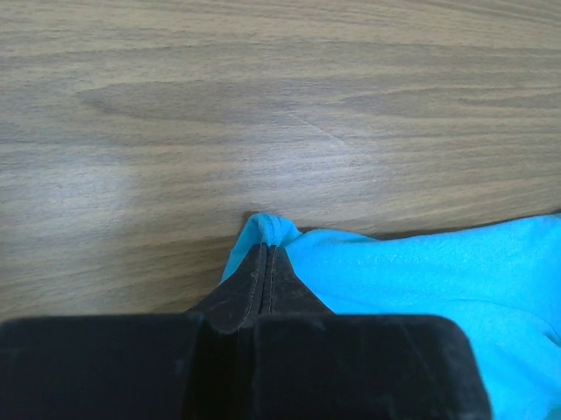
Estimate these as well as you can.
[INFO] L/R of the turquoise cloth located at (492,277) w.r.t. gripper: right
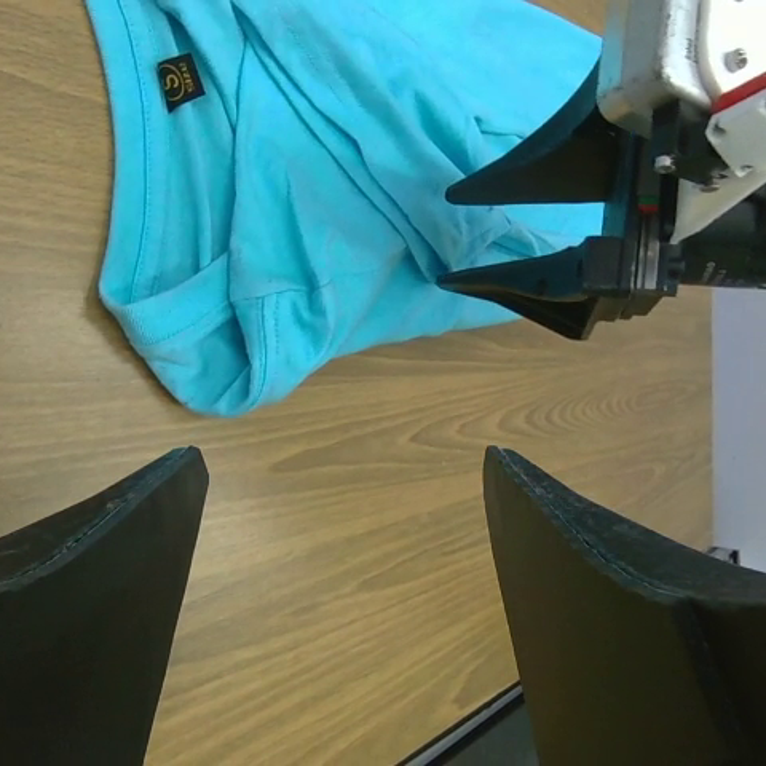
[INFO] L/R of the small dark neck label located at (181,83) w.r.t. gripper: left
